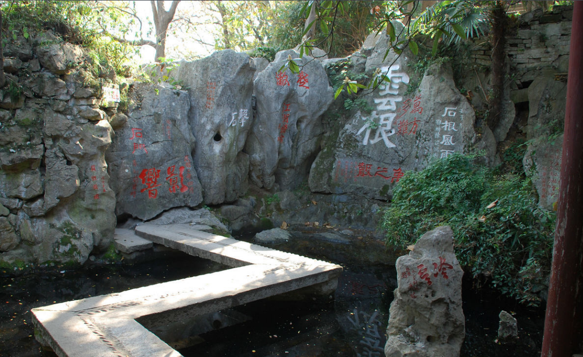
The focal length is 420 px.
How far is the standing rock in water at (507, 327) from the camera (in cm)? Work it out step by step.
Endpoints: (504, 310), (503, 341)
Physical size ≈ 30.0 cm
Size in the image = sqrt((504 - 503)^2 + (341 - 310)^2) = 31 px
Distance from the camera = focal length * physical size / size in the image = 420 * 30.0 / 31 = 406.5 cm
